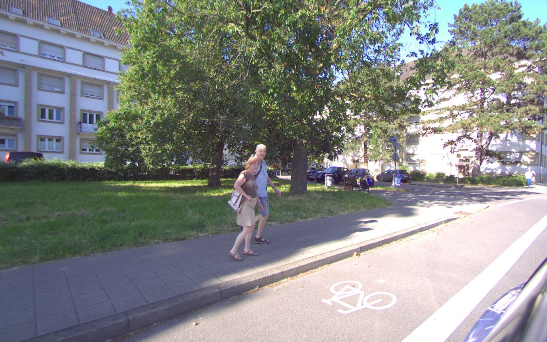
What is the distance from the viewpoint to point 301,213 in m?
7.93

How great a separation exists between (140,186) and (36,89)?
912 inches

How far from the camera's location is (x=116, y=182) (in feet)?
58.9

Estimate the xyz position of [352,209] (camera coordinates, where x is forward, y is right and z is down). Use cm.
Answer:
(882, 257, 125)

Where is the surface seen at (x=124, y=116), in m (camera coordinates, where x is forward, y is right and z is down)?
(12.33, -6.35, -2.13)

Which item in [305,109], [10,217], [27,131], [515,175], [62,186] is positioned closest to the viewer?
[10,217]

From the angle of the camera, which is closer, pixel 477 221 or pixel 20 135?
pixel 477 221

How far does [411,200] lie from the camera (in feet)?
40.5

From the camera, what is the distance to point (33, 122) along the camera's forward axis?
28947mm

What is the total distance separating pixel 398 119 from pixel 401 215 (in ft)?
122

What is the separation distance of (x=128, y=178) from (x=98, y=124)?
27.4 feet

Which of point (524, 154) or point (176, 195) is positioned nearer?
point (176, 195)

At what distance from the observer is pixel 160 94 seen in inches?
253

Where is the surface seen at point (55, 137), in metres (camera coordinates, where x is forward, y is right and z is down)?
(30.32, -22.96, -3.13)

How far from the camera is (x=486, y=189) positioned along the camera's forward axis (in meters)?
21.5

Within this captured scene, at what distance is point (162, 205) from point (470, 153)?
45.8 m

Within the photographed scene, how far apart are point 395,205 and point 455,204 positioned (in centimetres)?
333

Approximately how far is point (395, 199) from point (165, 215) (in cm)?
973

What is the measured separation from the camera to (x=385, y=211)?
9075 millimetres

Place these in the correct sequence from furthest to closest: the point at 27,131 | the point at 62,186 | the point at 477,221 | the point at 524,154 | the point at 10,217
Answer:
1. the point at 524,154
2. the point at 27,131
3. the point at 62,186
4. the point at 477,221
5. the point at 10,217

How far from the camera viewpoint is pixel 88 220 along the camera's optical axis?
609cm

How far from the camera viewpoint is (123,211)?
753 cm
